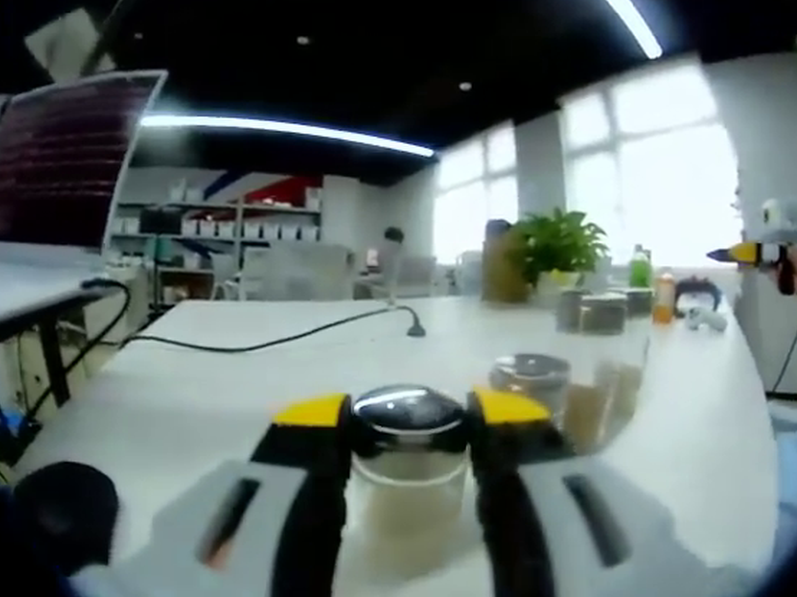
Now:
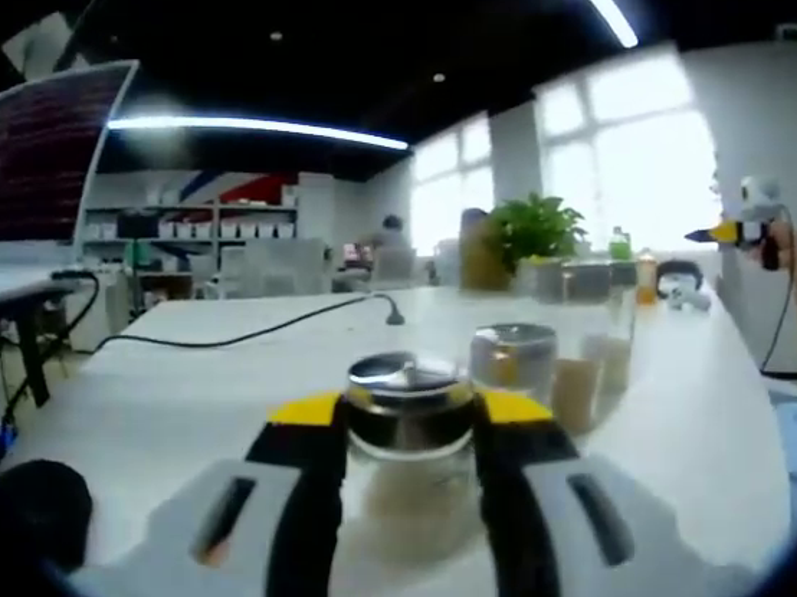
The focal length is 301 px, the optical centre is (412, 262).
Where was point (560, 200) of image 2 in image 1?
[583, 215]
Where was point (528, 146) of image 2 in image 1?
[553, 156]
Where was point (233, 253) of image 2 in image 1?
[256, 255]
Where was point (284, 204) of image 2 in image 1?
[308, 207]
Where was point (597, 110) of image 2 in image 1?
[621, 121]
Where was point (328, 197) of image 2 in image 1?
[352, 201]
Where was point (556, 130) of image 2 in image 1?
[580, 141]
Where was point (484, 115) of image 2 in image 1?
[509, 124]
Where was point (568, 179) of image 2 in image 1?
[592, 191]
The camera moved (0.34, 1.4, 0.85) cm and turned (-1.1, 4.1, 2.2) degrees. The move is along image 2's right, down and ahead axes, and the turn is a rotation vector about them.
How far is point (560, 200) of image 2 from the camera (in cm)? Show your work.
In image 1: (583, 215)
Lens distortion: too large to triangulate
Depth by eye ≈ 97.5 cm
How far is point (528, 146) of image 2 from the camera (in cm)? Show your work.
In image 1: (553, 156)
Lens distortion: too large to triangulate
Depth by eye ≈ 282.0 cm
